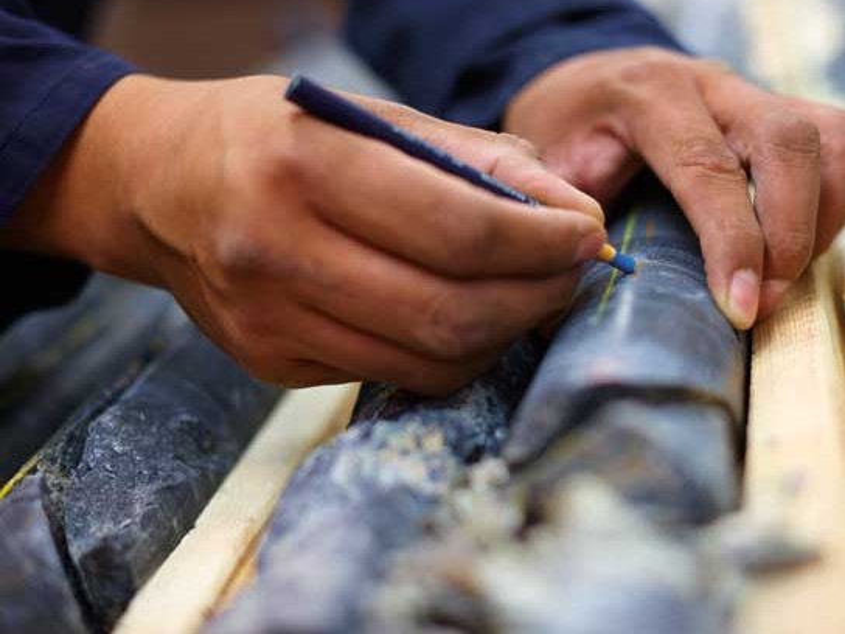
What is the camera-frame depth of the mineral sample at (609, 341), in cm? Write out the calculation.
Opposite edges: (660, 187), (517, 466)
True span across the line of sight: about 7.7 cm
Apparent span = sqrt((660 - 517)^2 + (466 - 187)^2) = 314 px
Focal length: about 1860 px
Depth = focal length * true span / apparent span = 1860 * 7.7 / 314 = 45.6 cm
